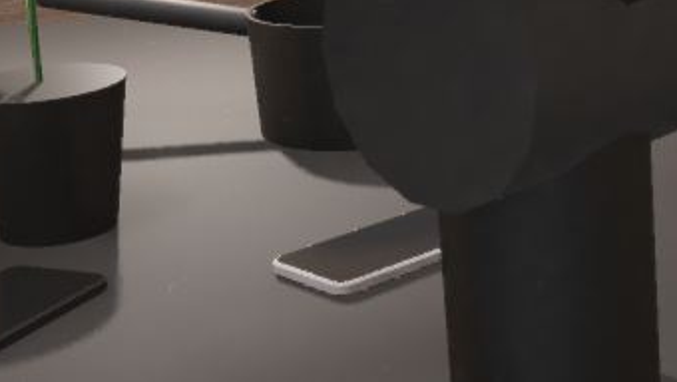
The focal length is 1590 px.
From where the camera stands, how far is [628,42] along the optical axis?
53.7 centimetres

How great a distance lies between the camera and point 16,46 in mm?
1683

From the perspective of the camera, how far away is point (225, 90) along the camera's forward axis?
1.409 meters

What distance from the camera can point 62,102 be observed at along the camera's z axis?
99.3 centimetres

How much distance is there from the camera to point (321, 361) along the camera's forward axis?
2.665 ft

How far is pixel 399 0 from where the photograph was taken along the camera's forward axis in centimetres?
55.0

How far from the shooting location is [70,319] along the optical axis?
90.4cm

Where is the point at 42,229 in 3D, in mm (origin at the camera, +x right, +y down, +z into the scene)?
(-184, 24, 1026)

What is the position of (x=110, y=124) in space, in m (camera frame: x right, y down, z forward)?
(-0.143, -0.043, 1.025)

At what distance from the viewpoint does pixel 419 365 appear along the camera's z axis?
0.795 meters

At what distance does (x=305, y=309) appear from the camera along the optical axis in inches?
34.77
